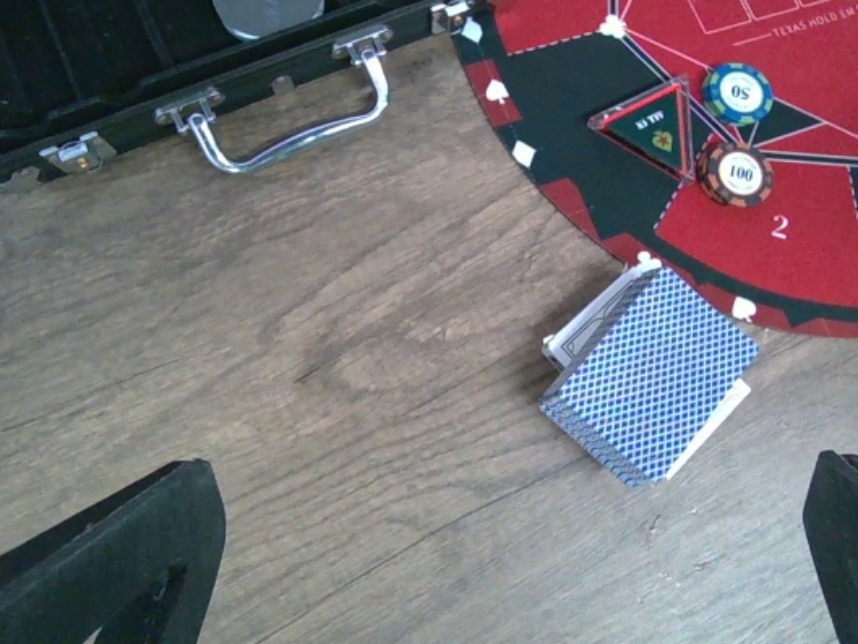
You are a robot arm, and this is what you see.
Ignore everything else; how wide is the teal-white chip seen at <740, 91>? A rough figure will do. 4 centimeters
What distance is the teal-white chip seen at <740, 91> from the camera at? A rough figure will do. 38 centimeters
